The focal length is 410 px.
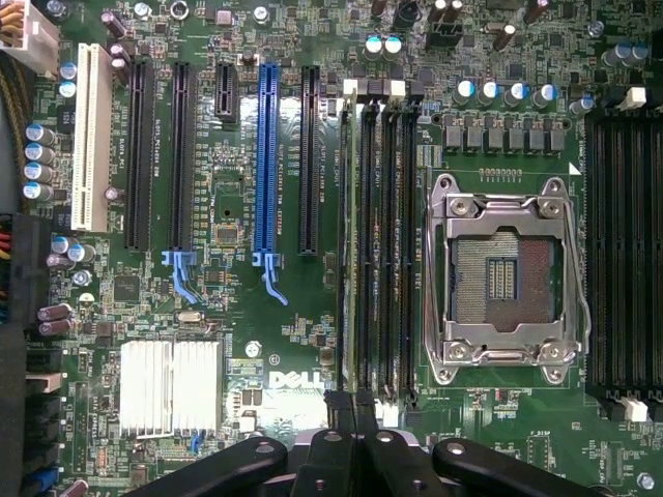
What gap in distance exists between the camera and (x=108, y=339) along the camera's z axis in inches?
7.83

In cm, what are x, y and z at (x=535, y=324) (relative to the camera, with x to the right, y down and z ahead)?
(10.2, 3.6, 20.2)

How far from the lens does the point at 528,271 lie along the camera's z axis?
0.672ft

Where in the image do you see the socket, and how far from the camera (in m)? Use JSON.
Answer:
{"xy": [505, 274], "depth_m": 0.205}

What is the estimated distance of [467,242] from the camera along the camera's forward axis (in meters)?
0.204

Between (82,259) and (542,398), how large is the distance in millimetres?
238

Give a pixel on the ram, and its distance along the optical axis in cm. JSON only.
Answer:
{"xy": [351, 250], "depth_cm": 20.2}

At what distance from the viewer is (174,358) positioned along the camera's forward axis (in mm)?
193

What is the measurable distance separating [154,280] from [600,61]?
0.843ft

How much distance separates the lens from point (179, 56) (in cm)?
20.6

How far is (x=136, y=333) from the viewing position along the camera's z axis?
0.200m

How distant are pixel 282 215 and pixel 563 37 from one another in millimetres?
175

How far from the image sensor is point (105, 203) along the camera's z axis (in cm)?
19.7

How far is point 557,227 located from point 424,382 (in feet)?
0.336

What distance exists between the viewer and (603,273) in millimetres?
207

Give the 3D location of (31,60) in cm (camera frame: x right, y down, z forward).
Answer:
(-14.0, -9.0, 18.9)
